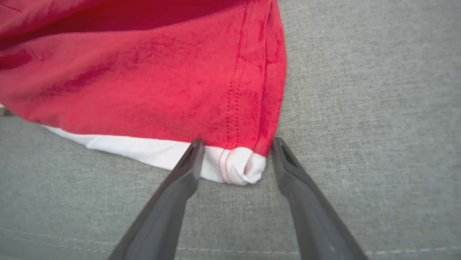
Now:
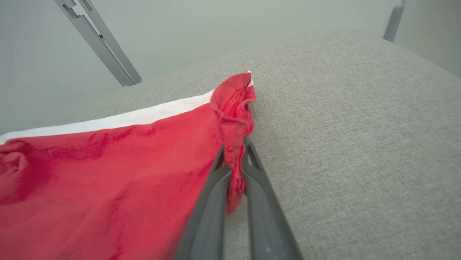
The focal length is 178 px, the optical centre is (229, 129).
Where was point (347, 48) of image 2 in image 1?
out of view
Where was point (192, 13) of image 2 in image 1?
out of view
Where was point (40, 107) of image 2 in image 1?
out of view
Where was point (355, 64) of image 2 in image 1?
out of view
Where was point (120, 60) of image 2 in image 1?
out of view
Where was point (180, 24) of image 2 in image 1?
out of view
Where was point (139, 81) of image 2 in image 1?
out of view
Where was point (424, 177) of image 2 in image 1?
out of view
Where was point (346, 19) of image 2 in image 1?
out of view
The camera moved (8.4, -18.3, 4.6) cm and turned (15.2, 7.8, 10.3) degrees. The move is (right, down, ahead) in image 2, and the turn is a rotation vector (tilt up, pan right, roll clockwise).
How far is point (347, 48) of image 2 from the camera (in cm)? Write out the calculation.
Match in image 1: out of view, so can't triangulate
Depth ≈ 25.2 cm
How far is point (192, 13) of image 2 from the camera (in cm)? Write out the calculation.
Match in image 1: out of view, so can't triangulate
Depth ≈ 51.1 cm
